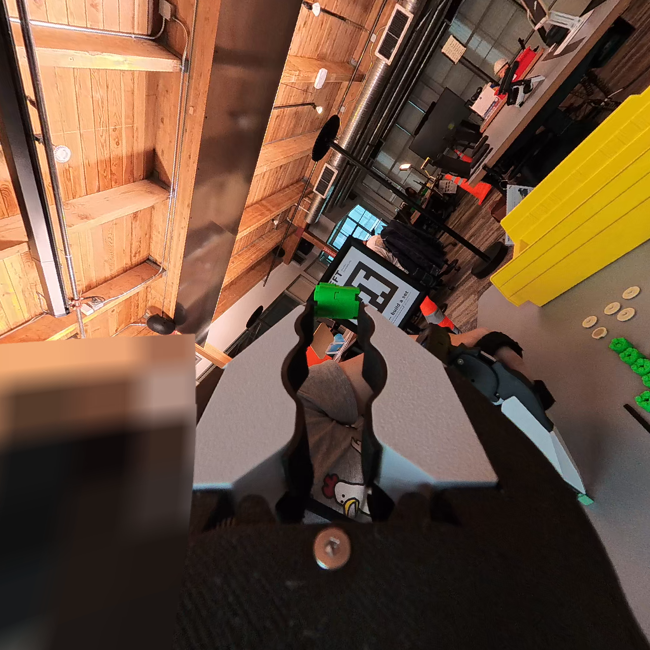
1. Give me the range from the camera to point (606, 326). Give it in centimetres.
36.3 cm.
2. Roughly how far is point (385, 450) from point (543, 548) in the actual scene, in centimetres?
3.1 cm.
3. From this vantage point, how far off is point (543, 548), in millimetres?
51 mm.
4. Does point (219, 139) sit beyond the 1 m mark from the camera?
Yes.
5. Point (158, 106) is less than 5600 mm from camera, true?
Yes.
